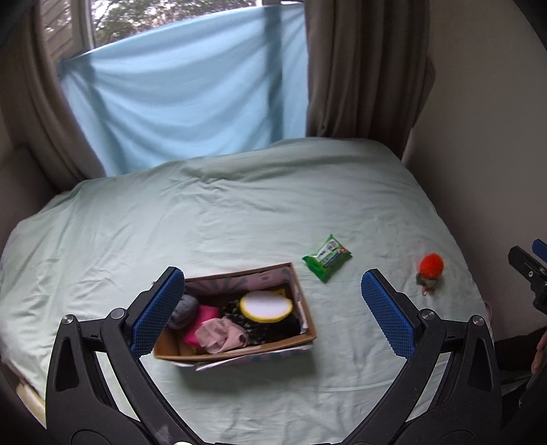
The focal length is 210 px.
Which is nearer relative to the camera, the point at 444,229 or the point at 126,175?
the point at 444,229

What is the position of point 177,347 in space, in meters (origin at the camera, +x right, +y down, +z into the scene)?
(-0.216, 0.306, 0.362)

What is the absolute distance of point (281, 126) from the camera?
1.016 meters

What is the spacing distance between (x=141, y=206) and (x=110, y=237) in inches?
6.64

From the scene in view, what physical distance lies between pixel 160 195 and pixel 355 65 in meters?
0.886

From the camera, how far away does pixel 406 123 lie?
0.797 metres

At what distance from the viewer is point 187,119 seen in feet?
2.912

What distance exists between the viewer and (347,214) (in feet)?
1.994

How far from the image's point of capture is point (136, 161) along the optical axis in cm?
96.9

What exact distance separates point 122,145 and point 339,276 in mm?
1173

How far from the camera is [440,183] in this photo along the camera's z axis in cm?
70.9

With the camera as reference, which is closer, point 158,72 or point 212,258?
point 212,258

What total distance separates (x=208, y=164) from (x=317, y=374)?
0.731 metres

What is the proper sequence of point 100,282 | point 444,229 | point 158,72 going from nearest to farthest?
1. point 100,282
2. point 444,229
3. point 158,72

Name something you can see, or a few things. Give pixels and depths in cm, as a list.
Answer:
- cardboard box (240, 352): 30.0 cm
- green tissue pack (327, 257): 48.8 cm
- bed (239, 212): 62.9 cm
- blue cloth (191, 96): 80.9 cm
- dusty-pink cloth (221, 335): 35.6 cm
- orange pom-pom (431, 264): 42.1 cm

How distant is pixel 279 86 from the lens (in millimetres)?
855

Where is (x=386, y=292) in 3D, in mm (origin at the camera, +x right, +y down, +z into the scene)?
(52, 38, 83)

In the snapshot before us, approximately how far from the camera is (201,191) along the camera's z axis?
687mm
